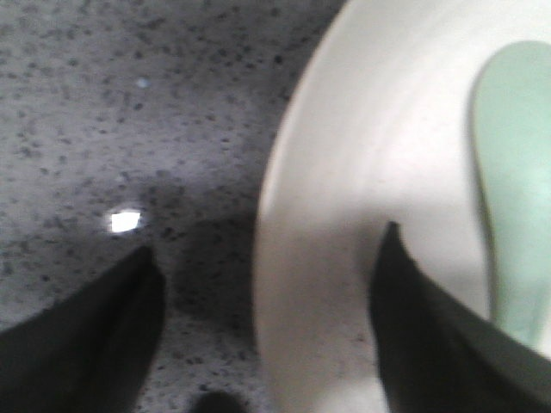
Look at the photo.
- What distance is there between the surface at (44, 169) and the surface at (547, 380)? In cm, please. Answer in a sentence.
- The Euclidean distance from the surface at (44, 169) to the surface at (547, 380) measures 12.9 centimetres.
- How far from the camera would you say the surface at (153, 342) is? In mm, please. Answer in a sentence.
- The z-distance from the camera to the surface at (153, 342) is 110 millimetres.
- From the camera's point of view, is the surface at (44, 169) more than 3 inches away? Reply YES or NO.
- YES
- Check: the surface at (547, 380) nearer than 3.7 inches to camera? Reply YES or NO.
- YES
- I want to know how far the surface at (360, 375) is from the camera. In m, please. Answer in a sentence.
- The surface at (360, 375) sits 0.131 metres from the camera.
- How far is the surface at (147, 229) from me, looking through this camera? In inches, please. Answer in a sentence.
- The estimated depth of the surface at (147, 229) from the camera is 5.0 inches.
